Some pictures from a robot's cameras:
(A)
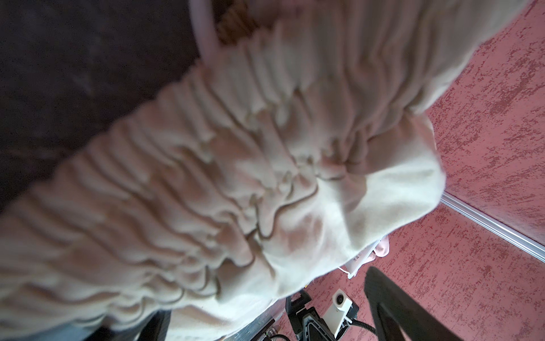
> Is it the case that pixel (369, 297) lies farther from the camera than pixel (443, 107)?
Nope.
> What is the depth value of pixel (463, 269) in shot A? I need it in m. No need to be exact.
0.70 m.
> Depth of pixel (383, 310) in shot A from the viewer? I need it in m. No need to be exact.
0.08 m.
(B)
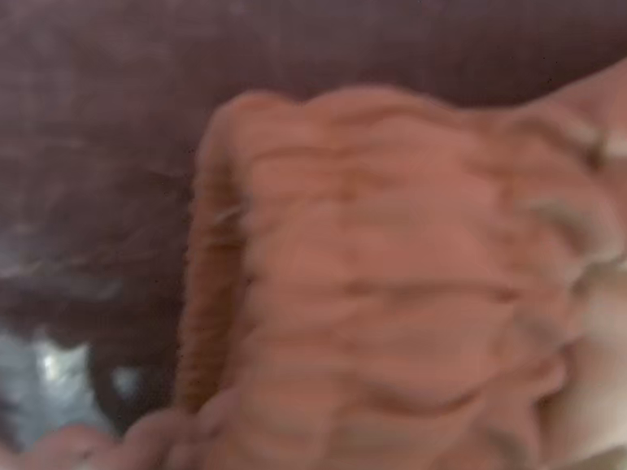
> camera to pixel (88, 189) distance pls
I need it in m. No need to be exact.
0.08 m.
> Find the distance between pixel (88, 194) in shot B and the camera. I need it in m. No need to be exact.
0.08 m.
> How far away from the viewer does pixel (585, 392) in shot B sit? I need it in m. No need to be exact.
0.08 m.
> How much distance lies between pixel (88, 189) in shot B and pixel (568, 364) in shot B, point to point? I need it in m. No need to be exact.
0.07 m.
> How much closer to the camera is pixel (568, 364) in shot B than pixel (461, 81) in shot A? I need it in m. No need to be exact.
0.30 m.
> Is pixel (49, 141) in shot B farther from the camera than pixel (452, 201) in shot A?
Nope.
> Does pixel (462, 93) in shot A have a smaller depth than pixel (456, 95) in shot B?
Nope.
